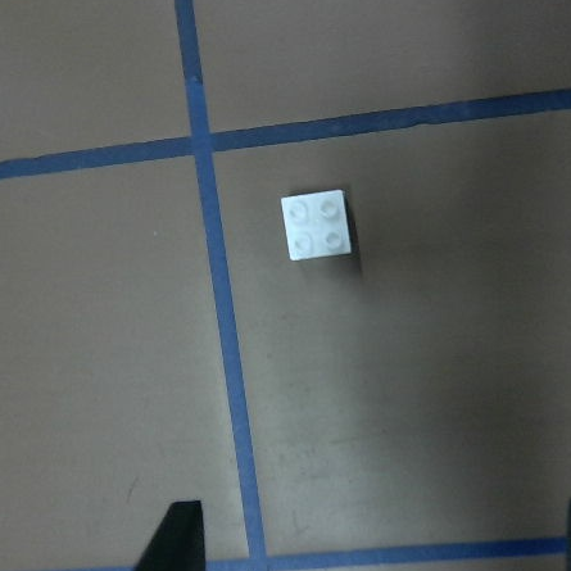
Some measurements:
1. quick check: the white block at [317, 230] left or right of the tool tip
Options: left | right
left
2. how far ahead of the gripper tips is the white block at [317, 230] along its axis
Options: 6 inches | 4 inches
6 inches
